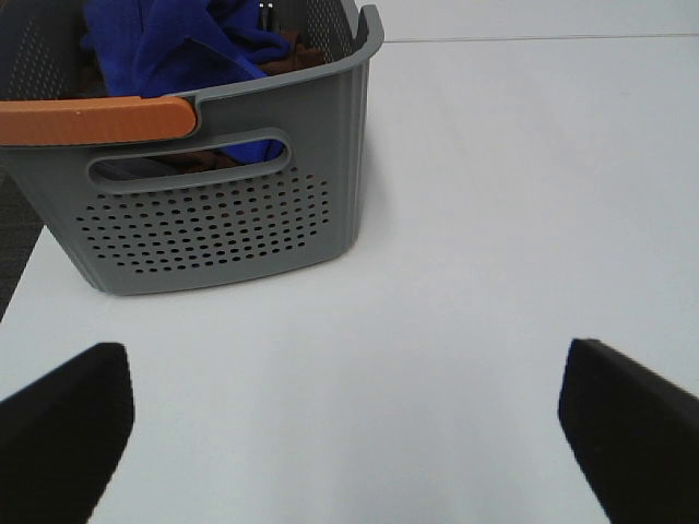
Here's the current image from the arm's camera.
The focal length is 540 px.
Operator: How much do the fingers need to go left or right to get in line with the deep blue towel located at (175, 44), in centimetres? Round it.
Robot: 15 centimetres left.
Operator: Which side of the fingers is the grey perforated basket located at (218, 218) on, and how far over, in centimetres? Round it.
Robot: 9 centimetres left.
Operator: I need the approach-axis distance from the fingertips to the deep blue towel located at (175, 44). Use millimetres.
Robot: Roughly 406 millimetres.
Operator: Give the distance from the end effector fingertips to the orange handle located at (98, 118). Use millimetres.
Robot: Roughly 233 millimetres.
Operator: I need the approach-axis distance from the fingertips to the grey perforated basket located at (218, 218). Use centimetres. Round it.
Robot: Roughly 26 centimetres.
